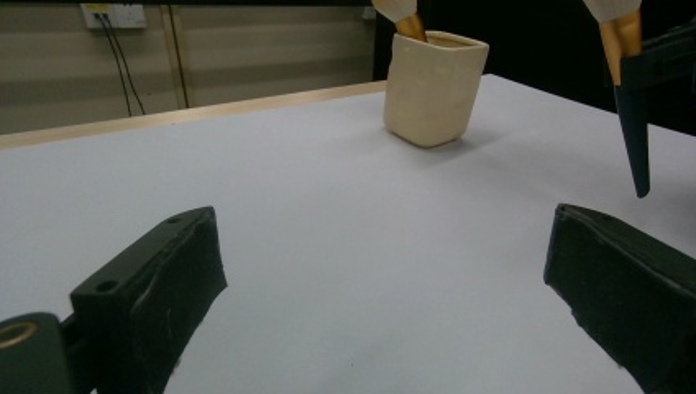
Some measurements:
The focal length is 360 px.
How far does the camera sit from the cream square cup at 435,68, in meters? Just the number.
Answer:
0.348
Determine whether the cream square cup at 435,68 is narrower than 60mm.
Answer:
no
